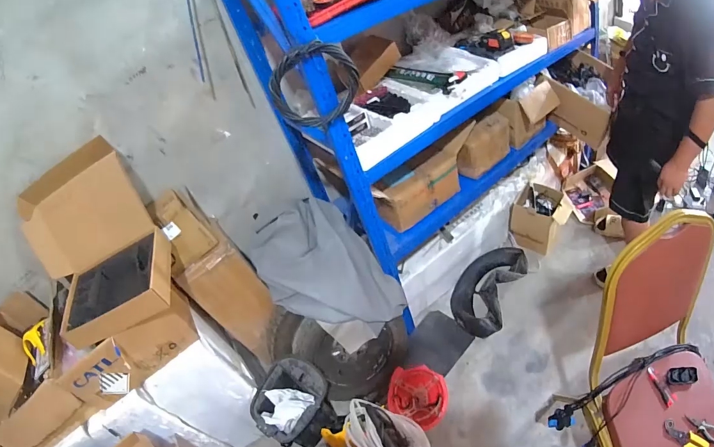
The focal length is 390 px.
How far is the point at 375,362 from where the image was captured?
1.49m

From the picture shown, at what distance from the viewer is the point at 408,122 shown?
1.10m

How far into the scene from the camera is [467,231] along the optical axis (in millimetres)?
1625

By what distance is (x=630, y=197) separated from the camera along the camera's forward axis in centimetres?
120.6

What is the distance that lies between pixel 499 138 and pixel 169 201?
114.5 centimetres

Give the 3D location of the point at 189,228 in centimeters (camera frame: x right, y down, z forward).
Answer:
(-52.8, 1.2, 116.6)

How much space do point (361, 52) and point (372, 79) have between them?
10.0 cm

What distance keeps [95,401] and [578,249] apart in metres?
2.07

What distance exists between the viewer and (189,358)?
108.5 centimetres

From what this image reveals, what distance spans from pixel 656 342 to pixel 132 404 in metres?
1.98

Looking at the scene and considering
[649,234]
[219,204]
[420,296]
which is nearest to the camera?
[649,234]

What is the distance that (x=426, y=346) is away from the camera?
1.61 m

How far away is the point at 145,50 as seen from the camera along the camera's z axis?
91.3cm

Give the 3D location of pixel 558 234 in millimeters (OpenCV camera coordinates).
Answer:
(988, 42, 1749)

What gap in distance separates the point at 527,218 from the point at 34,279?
1.93 metres

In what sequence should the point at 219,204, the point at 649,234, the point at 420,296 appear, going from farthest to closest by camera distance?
the point at 420,296 → the point at 219,204 → the point at 649,234

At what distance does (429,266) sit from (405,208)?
39.5cm

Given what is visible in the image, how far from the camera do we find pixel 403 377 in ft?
4.60

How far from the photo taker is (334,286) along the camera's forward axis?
4.293 ft

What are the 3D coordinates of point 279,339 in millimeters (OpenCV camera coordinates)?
(-285, 427, 1389)

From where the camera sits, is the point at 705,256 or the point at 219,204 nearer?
the point at 705,256

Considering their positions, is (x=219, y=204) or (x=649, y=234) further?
(x=219, y=204)
